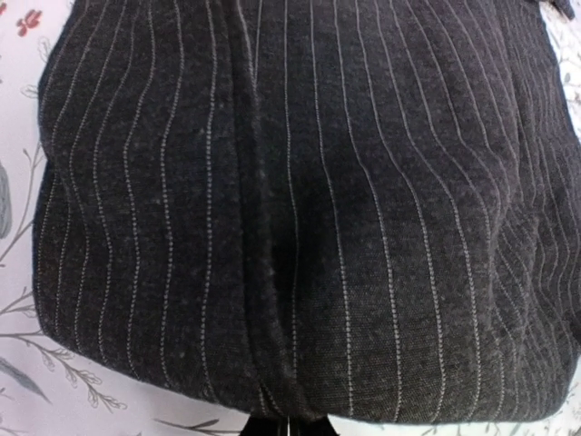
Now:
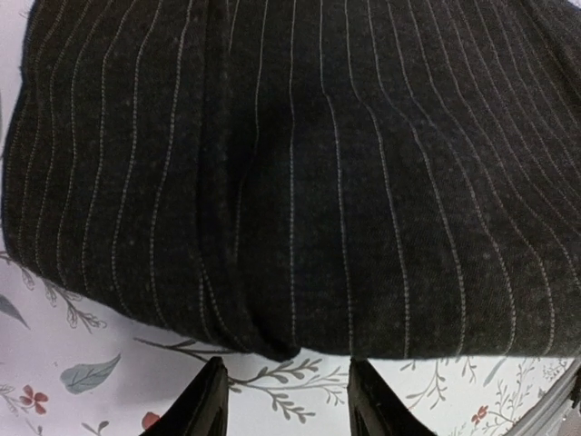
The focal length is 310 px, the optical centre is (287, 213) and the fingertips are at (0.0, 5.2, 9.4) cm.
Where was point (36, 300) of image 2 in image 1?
[57, 380]
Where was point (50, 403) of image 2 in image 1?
out of view
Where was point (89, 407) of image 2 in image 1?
out of view
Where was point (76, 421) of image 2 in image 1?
out of view
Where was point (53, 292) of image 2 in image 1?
[73, 375]
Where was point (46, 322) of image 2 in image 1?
[68, 400]
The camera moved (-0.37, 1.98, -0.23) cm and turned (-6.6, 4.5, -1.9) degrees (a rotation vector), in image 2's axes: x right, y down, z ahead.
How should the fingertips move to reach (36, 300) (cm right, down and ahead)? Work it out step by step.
Same point in image 1: (57, 380)
Lens distortion: too large to triangulate
Depth ≈ 8.8 cm
Right of the camera ≈ -9.6 cm
Down from the camera ≈ 3.3 cm
From the fingertips = (right, down, depth) − fingertips = (-9.6, 3.3, 8.8) − (0.0, 5.2, 9.4) = (-9.6, -1.9, -0.6) cm
Would closing now pinch that exact spot? no
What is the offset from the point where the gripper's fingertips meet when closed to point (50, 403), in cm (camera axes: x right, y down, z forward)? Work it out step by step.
Same point in image 1: out of view, so can't triangulate
Depth ≈ 8.7 cm
Right of the camera ≈ -10.1 cm
Down from the camera ≈ 8.1 cm
From the fingertips = (right, down, depth) − fingertips = (-10.1, 8.1, 8.7) − (0.0, 5.2, 9.4) = (-10.1, 2.9, -0.7) cm
Would closing now pinch that exact spot? no
